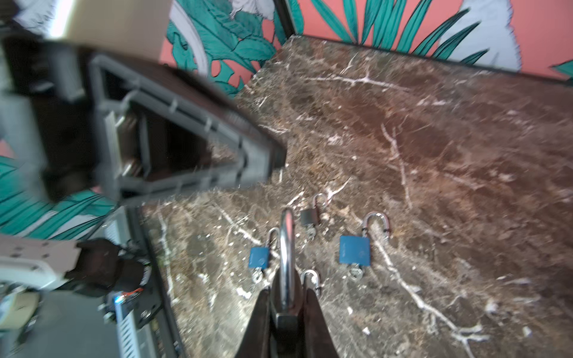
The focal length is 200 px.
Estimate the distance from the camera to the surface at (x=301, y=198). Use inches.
15.6
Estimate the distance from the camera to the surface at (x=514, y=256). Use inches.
9.6
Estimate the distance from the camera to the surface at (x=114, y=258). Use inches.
15.3
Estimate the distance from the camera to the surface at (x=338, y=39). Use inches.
23.5
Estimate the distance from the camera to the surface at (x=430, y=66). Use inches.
16.1
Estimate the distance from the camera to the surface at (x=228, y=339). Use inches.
13.2
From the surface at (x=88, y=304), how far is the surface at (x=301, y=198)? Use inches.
23.3
